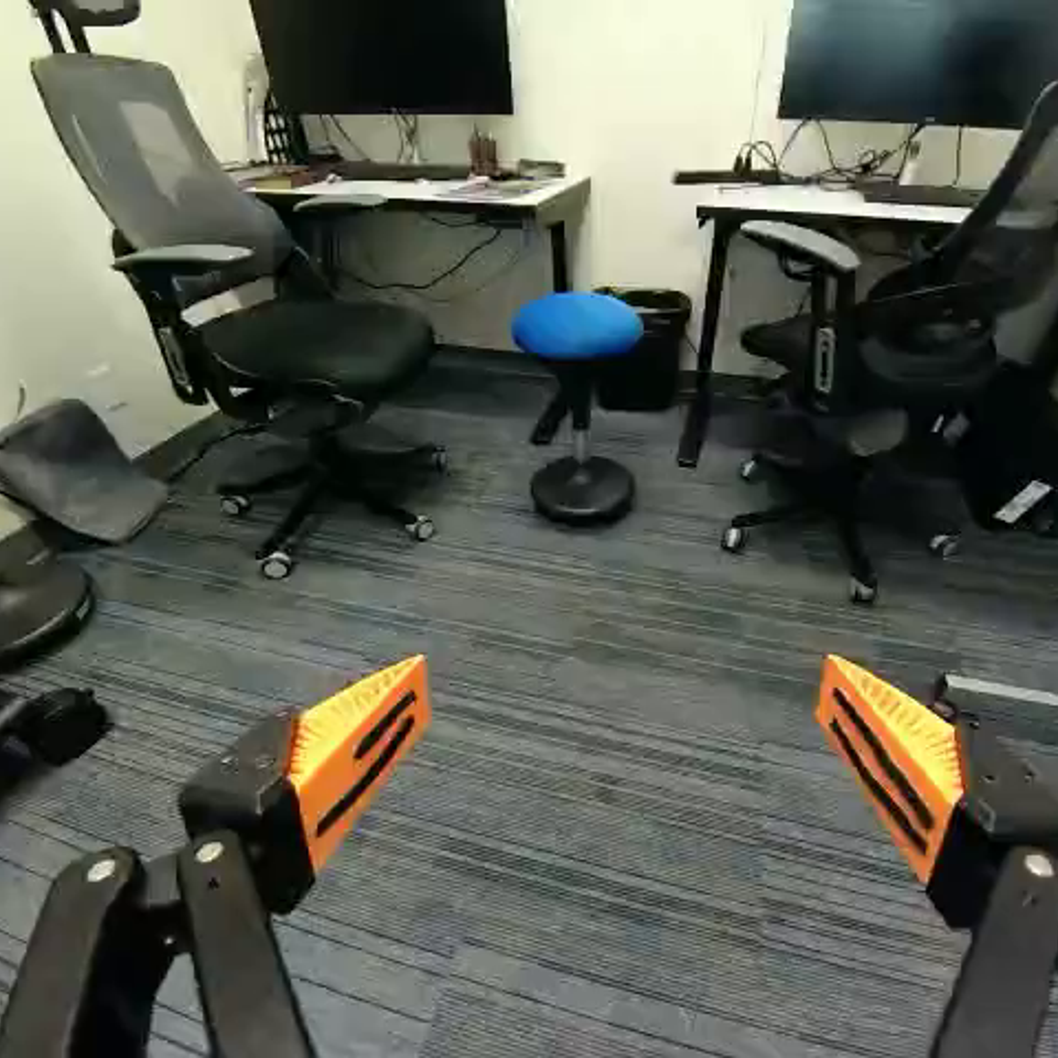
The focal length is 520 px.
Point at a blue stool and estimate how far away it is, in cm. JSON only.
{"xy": [574, 331], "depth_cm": 121.3}
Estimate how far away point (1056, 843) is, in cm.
10.9
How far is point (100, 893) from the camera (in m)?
0.092
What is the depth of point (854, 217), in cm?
131.1
